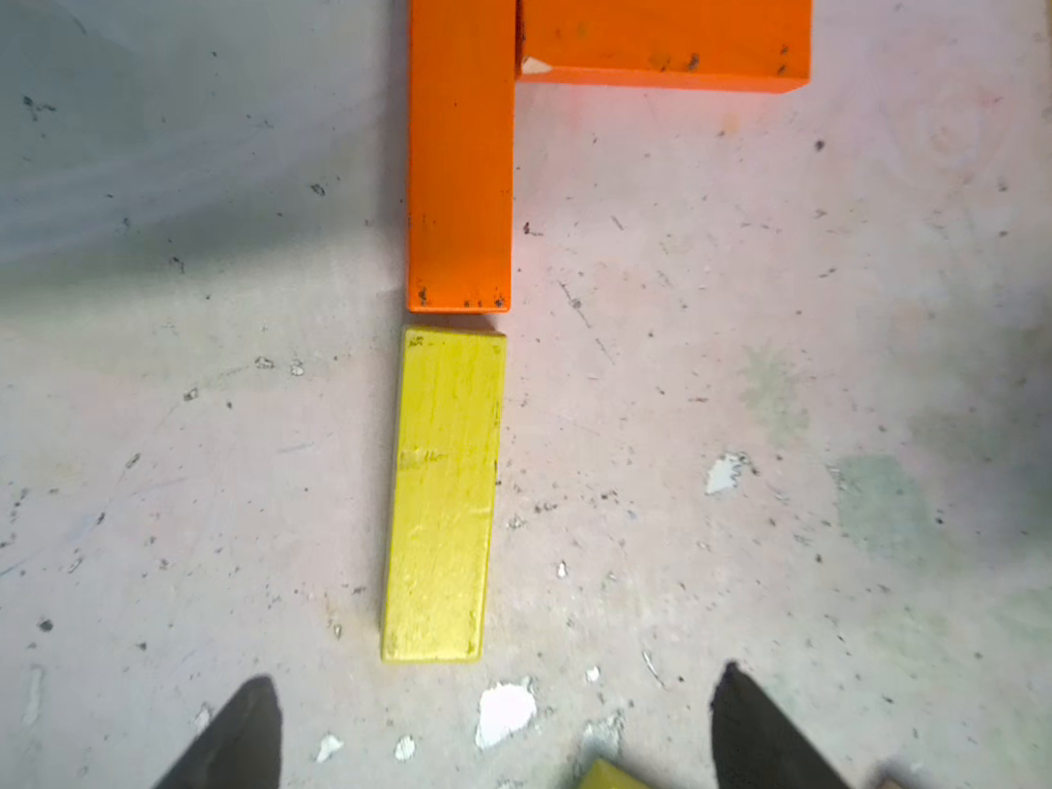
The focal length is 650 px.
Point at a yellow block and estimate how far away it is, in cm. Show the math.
Pixel: (444, 496)
Endpoints: (431, 662), (456, 329)
Span in the image = sqrt((456 - 431)**2 + (662 - 329)**2) = 334 px
Real span ~ 8.8 cm
Depth = focal length * real span / span in the image = 650 * 8.8 / 334 = 17.1 cm
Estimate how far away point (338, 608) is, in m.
0.191
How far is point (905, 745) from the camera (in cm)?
23.5
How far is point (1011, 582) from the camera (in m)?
0.239
